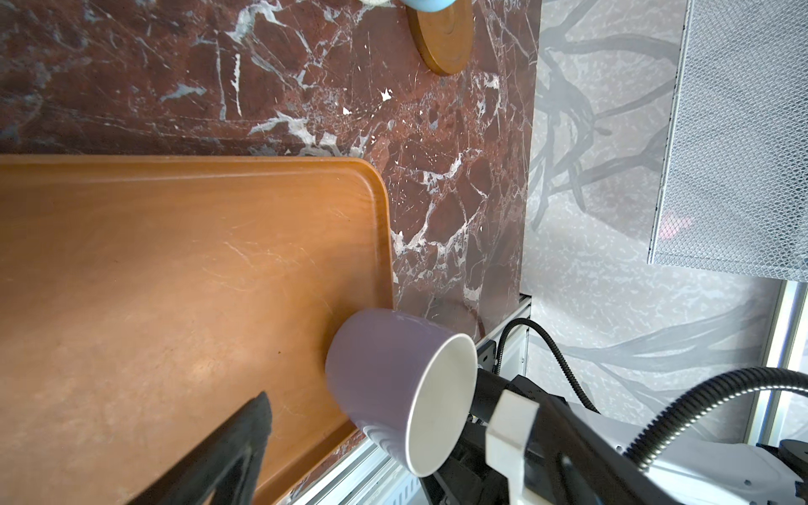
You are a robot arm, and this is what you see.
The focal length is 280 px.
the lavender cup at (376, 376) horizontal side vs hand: left
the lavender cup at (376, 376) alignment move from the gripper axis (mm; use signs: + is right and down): [-16, 61]
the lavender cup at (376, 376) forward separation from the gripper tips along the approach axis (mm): 69
